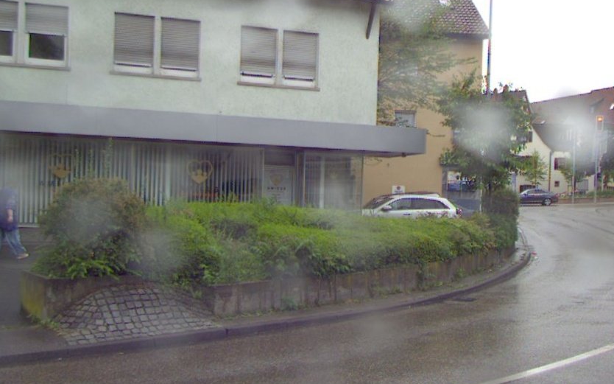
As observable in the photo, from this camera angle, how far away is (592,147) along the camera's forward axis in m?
66.2

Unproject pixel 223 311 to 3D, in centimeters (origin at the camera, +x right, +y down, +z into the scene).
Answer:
(-113, 154, 972)

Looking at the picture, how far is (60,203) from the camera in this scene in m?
9.20

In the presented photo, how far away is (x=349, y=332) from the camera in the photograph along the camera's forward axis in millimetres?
11731

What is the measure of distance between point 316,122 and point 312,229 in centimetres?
762

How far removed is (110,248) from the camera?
363 inches

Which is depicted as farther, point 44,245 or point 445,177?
point 445,177

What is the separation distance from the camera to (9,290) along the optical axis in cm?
1035

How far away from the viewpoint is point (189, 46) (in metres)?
19.0

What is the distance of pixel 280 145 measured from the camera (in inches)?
807

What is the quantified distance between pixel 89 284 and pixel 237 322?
193cm

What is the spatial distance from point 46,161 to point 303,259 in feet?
31.7

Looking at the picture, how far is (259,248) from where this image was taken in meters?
10.5

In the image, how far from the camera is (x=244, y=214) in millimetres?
12683

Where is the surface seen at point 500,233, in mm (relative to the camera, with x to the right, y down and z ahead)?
(4742, 975, 17679)

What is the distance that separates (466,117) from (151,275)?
1126 centimetres

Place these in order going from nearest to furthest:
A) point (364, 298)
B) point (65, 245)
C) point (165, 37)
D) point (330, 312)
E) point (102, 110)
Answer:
point (65, 245) < point (330, 312) < point (364, 298) < point (102, 110) < point (165, 37)

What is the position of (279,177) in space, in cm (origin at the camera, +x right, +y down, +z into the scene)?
(-79, -39, 2053)

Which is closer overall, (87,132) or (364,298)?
(364,298)

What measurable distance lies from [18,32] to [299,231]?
10.2 metres

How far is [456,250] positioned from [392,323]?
113 inches

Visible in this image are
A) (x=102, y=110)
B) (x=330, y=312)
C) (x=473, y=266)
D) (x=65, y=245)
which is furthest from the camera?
(x=102, y=110)

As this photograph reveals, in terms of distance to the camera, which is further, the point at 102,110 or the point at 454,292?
the point at 102,110
